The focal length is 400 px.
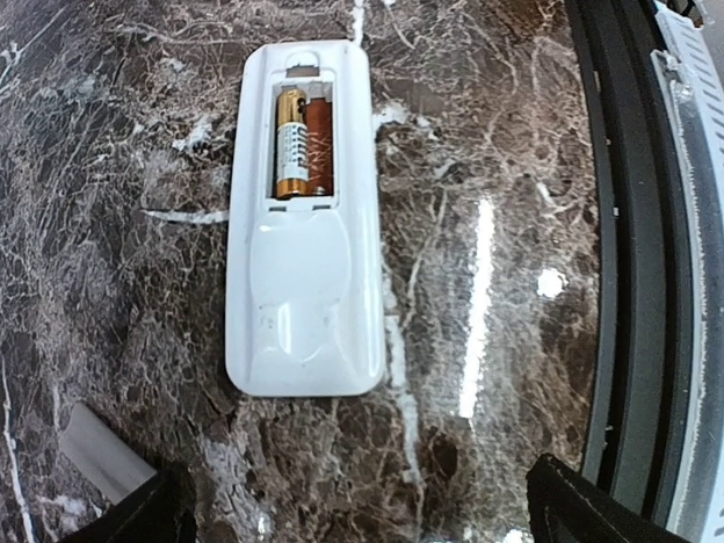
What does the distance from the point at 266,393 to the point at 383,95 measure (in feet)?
0.401

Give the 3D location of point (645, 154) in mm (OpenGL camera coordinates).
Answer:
(138, 57, -155)

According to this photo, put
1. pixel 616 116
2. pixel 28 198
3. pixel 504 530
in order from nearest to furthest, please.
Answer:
pixel 504 530
pixel 28 198
pixel 616 116

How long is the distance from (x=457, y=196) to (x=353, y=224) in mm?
48

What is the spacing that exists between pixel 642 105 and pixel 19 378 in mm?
326

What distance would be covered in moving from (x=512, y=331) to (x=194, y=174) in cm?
13.3

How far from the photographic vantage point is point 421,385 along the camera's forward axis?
0.423ft

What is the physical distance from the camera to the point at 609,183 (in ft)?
0.491

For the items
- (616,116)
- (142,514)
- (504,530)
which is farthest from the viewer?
(616,116)

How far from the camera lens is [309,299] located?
11.4cm

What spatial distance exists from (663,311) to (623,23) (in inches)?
7.03

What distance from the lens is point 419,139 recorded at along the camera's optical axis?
0.490 ft

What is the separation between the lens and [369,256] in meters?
0.118

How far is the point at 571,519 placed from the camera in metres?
0.068

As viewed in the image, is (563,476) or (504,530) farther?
(504,530)

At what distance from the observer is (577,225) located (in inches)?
5.68

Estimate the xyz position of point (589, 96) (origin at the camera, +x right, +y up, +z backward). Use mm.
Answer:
(112, 85, -160)

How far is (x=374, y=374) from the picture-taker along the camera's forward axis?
11.4 cm

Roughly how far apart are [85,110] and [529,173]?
0.204 m

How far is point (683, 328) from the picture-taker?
0.136 m

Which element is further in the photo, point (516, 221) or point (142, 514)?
point (516, 221)

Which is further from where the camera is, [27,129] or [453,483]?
[27,129]

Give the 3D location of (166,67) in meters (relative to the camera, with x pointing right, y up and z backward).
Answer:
(-0.091, 0.096, -0.155)
